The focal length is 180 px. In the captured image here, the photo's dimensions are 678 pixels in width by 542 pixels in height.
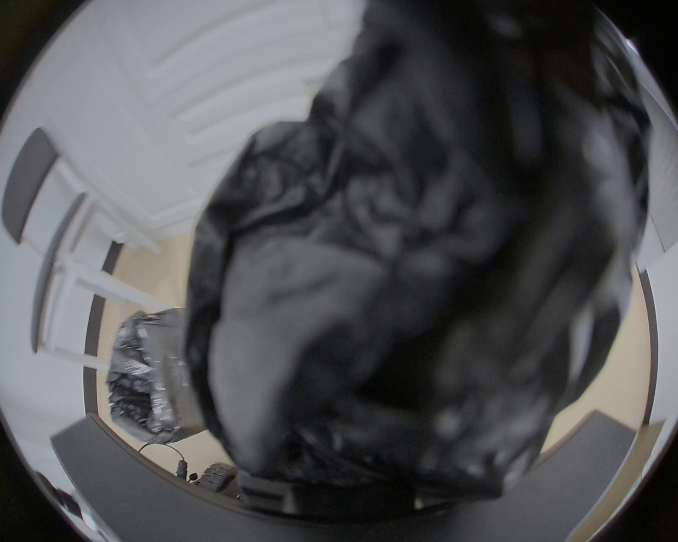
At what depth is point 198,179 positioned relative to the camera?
1.306 ft

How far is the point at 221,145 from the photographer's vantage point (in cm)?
32.1

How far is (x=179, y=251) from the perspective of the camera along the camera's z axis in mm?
575

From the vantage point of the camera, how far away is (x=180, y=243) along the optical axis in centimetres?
59.2

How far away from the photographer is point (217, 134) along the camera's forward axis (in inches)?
11.56

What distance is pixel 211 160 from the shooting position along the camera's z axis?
353mm

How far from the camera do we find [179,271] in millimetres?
535
